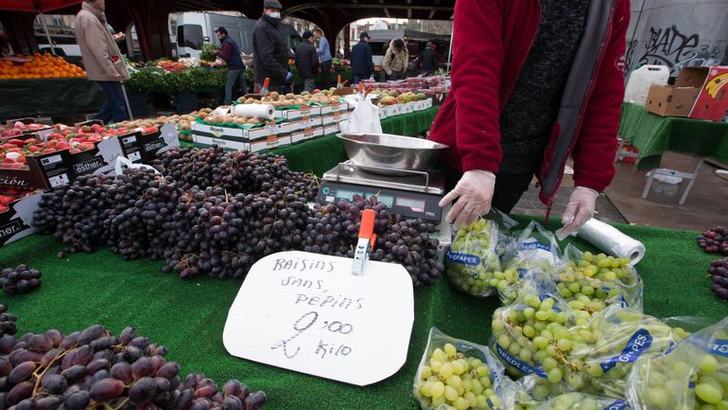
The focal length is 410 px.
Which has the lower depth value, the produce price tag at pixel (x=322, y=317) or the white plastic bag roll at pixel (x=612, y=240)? the produce price tag
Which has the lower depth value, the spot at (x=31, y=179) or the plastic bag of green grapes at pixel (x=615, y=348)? the plastic bag of green grapes at pixel (x=615, y=348)
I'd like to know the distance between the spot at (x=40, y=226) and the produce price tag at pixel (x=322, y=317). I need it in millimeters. roughly 743 mm
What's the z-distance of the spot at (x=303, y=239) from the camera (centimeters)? roughly 85.1 cm
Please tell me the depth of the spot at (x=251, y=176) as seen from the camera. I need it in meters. roughly 0.986 m
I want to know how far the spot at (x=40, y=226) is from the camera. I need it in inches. roughly 37.3 in
